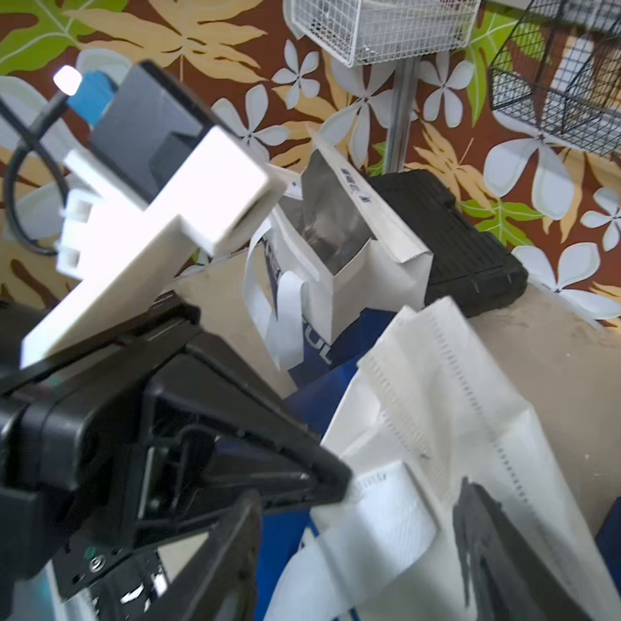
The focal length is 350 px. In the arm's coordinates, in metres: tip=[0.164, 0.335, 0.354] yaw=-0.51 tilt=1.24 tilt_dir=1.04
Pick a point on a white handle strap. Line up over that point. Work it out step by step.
White handle strap: pixel (278, 326)
Spot straight below the gripper: (353, 551)
Error right in the picture ≈ -0.074 m
Error up in the picture ≈ 0.199 m
Picture right, in the arm's axes = (cos(yaw), sin(yaw)) = (cos(-0.51), sin(-0.51)) = (0.873, -0.488)
Picture up, in the arm's axes = (-sin(yaw), cos(yaw)) = (0.488, 0.873)
Move = error right * picture right + error up * picture up = -0.074 * (0.873, -0.488) + 0.199 * (0.488, 0.873) = (0.033, 0.210) m
New position = tip + move = (0.164, 0.335) + (0.033, 0.210) = (0.197, 0.545) m
Distance to move = sqrt(0.033^2 + 0.210^2) = 0.213 m
Lined up before the move (within 0.02 m)? 0.213 >= 0.02, so no
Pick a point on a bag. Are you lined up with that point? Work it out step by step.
Bag: pixel (358, 272)
Spot straight below the gripper: (353, 551)
Error right in the picture ≈ 0.001 m
Error up in the picture ≈ 0.206 m
Picture right, in the arm's axes = (cos(yaw), sin(yaw)) = (cos(-0.51), sin(-0.51)) = (0.873, -0.488)
Picture up, in the arm's axes = (-sin(yaw), cos(yaw)) = (0.488, 0.873)
Move = error right * picture right + error up * picture up = 0.001 * (0.873, -0.488) + 0.206 * (0.488, 0.873) = (0.101, 0.179) m
New position = tip + move = (0.164, 0.335) + (0.101, 0.179) = (0.265, 0.514) m
Distance to move = sqrt(0.101^2 + 0.179^2) = 0.206 m
Lined up (within 0.02 m)? 0.206 >= 0.02, so no
